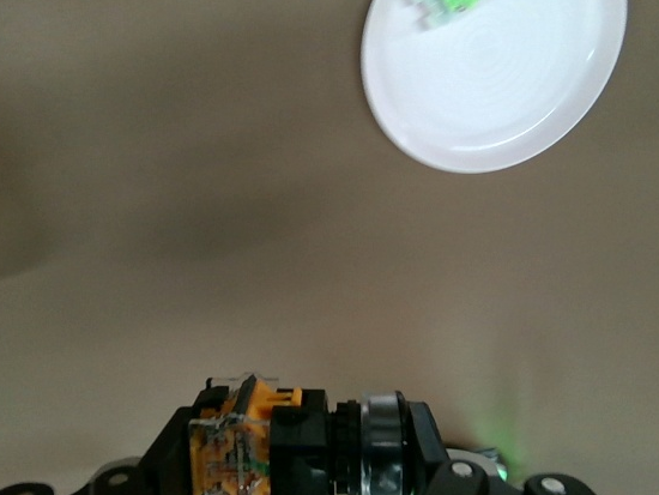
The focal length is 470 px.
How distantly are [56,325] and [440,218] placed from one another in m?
0.412

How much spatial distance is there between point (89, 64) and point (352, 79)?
20.0cm

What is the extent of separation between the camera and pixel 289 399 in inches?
5.66

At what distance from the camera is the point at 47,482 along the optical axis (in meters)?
0.644

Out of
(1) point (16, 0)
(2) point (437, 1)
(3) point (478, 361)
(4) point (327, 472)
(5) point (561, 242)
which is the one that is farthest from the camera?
(3) point (478, 361)

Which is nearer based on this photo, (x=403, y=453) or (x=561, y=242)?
(x=403, y=453)

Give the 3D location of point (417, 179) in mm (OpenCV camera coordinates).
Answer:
(76, -59, 402)

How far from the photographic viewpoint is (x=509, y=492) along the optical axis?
0.110 m

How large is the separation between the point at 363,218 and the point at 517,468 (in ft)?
1.491

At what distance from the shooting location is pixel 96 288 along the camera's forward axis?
0.464 m

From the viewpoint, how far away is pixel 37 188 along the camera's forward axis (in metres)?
0.406

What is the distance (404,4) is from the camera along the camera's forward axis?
326mm

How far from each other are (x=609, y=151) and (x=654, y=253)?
12.9 cm

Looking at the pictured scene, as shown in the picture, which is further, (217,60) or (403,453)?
(217,60)

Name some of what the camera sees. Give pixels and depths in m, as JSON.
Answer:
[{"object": "orange switch", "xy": [271, 448], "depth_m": 0.129}]

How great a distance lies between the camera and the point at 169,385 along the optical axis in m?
0.539

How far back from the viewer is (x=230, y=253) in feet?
1.451

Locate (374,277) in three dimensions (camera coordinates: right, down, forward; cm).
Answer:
(4.4, 3.0, 45.8)
